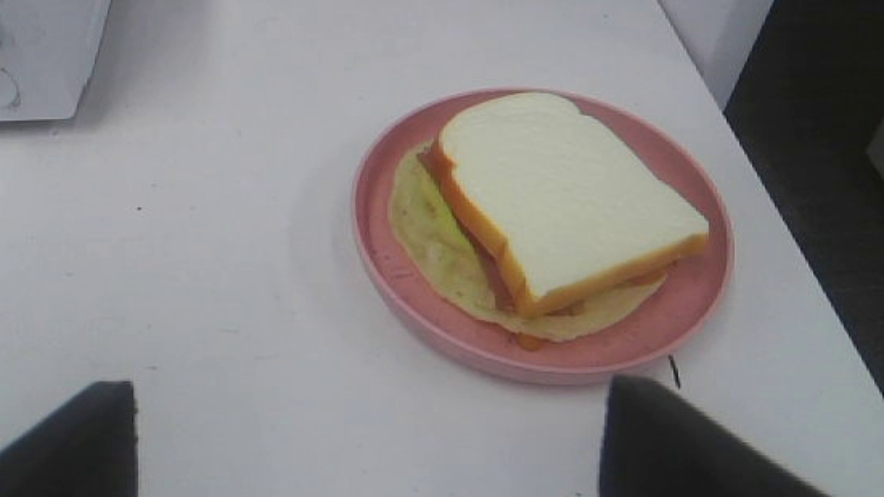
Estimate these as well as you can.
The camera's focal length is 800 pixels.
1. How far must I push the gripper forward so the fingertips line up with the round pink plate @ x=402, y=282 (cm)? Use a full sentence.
Moving straight along its axis, the tool tip reaches the level of the round pink plate @ x=402, y=282 after 30.3 cm.
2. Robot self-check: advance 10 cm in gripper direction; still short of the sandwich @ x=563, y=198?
yes
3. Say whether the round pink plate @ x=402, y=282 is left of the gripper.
no
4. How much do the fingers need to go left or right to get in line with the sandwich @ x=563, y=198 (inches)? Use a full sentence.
In the left-right direction, the sandwich @ x=563, y=198 is displaced from the claw by 4.2 in to the right.
